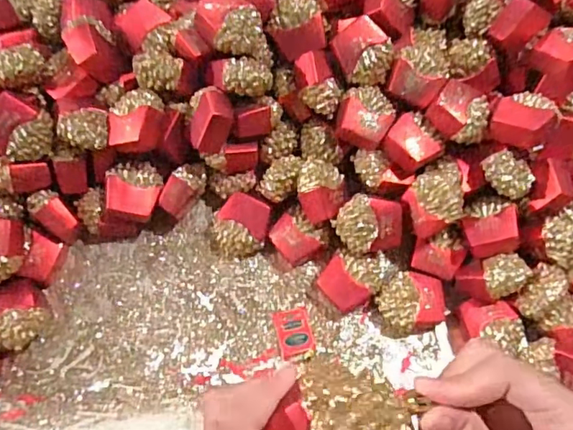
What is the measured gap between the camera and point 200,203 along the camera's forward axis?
715 millimetres

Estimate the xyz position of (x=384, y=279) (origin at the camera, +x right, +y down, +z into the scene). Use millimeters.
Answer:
(126, 83, 647)

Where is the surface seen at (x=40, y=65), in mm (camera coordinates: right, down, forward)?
(-321, -195, 656)

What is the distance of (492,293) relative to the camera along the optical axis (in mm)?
617

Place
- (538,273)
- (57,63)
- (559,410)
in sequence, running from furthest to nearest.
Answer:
(57,63), (538,273), (559,410)

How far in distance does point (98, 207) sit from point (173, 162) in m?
0.12

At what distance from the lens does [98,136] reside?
2.072 ft

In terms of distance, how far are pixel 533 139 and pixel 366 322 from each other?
0.30 m

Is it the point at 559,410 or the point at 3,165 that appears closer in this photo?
the point at 559,410

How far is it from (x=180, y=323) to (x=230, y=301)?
0.07 meters

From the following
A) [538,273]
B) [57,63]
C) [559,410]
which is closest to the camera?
[559,410]

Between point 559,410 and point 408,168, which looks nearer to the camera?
point 559,410

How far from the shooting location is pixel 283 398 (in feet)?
0.81

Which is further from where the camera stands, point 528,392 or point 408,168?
point 408,168

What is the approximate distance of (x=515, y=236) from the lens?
60.9cm

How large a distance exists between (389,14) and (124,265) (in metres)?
0.48

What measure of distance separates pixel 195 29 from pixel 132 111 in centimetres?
13.1

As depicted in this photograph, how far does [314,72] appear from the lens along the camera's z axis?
639mm

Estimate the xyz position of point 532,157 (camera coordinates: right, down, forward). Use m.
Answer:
(0.311, -0.073, 0.636)

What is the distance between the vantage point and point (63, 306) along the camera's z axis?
0.66 meters

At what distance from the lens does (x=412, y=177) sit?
0.67 meters

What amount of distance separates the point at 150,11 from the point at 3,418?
0.54 metres

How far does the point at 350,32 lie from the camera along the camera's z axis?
0.63m
